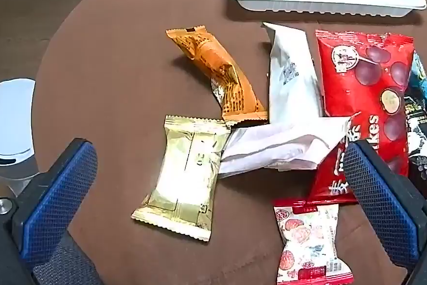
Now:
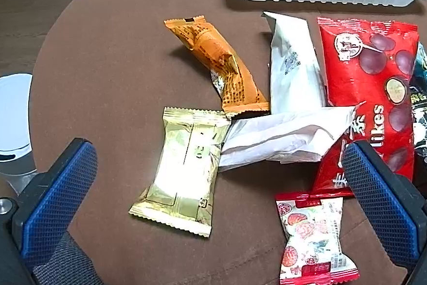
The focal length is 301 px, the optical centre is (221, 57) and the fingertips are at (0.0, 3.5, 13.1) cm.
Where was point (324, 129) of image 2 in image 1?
[320, 139]
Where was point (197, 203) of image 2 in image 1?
[197, 209]
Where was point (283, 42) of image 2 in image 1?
[282, 52]
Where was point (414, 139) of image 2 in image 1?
[408, 148]
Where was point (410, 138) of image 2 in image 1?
[404, 146]
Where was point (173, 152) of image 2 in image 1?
[174, 159]
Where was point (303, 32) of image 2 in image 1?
[302, 44]
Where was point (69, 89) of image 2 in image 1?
[72, 97]
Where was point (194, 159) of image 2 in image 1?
[195, 166]
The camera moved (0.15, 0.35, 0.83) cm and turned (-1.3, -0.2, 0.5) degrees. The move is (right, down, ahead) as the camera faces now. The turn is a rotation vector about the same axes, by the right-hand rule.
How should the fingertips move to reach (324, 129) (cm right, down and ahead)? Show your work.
Match in image 1: (320, 139)
Lens distortion: small
Without the rotation = (320, 139) rotated by (1.3, 0.2, -0.5) degrees = (321, 131)
Disparity in x = 321 − 324 = -3 px, too small to triangulate
Depth ≈ 16.1 cm
Right of the camera ≈ 5.9 cm
Down from the camera ≈ 4.1 cm
From the fingertips = (right, down, depth) − fingertips = (5.9, 4.1, 16.1) − (0.0, 3.5, 13.1) = (5.9, 0.6, 3.0) cm
Would the fingertips close on that exact spot? no
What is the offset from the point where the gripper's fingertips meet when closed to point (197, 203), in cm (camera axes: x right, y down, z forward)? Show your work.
Match in image 1: (197, 209)
Lens distortion: too large to triangulate
Depth ≈ 21.1 cm
Right of the camera ≈ -1.9 cm
Down from the camera ≈ 11.2 cm
From the fingertips = (right, down, depth) − fingertips = (-1.9, 11.2, 21.1) − (0.0, 3.5, 13.1) = (-1.9, 7.7, 8.0) cm
Would the fingertips close on that exact spot? no
